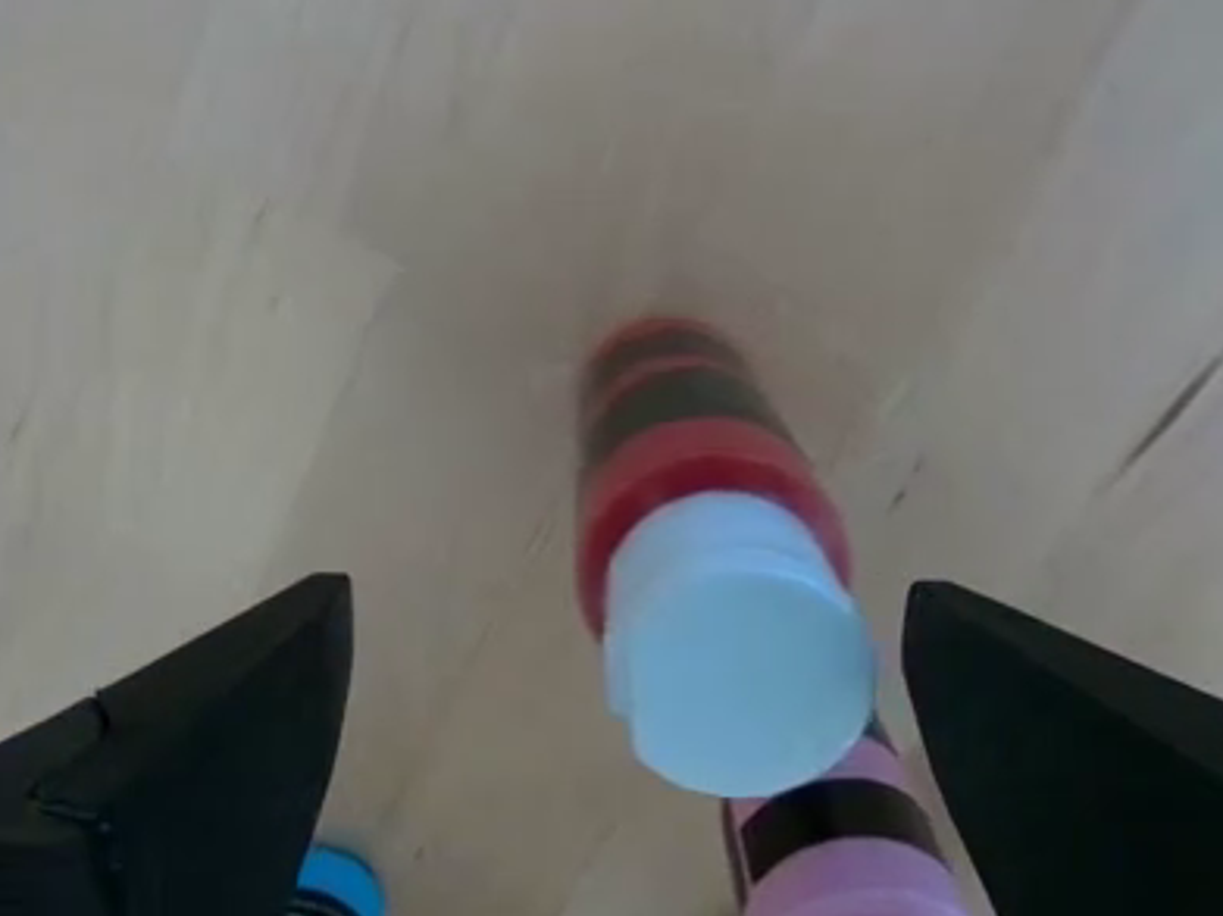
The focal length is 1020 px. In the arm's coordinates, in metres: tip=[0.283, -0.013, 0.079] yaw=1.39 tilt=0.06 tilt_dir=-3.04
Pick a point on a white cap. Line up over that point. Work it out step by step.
White cap: at (727, 639)
Spot straight below the gripper: (625, 620)
Error right in the picture ~ 0.010 m
Error up in the picture ~ 0.003 m
Picture right, in the arm's axes = (cos(yaw), sin(yaw)) = (cos(1.39), sin(1.39)) = (0.180, 0.984)
Picture up, in the arm's axes = (-sin(yaw), cos(yaw)) = (-0.984, 0.180)
Move = error right * picture right + error up * picture up = 0.010 * (0.180, 0.984) + 0.003 * (-0.984, 0.180) = (-0.001, 0.010) m
Target = tip + move = (0.283, -0.013) + (-0.001, 0.010) = (0.282, -0.003) m
Length of the move = sqrt((-0.001)**2 + 0.010**2) = 0.010 m
Lined up to begin with (within 0.02 m)? 0.010 < 0.02, so yes
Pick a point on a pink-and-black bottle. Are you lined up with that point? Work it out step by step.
Pink-and-black bottle: at (852, 873)
Spot straight below the gripper: (625, 620)
Error right in the picture ~ 0.036 m
Error up in the picture ~ -0.050 m
Picture right, in the arm's axes = (cos(yaw), sin(yaw)) = (cos(1.39), sin(1.39)) = (0.180, 0.984)
Picture up, in the arm's axes = (-sin(yaw), cos(yaw)) = (-0.984, 0.180)
Move = error right * picture right + error up * picture up = 0.036 * (0.180, 0.984) + (-0.050) * (-0.984, 0.180) = (0.056, 0.026) m
Target = tip + move = (0.283, -0.013) + (0.056, 0.026) = (0.339, 0.013) m
Length of the move = sqrt(0.056**2 + 0.026**2) = 0.062 m
Lined up (within 0.02 m)? 0.062 >= 0.02, so no
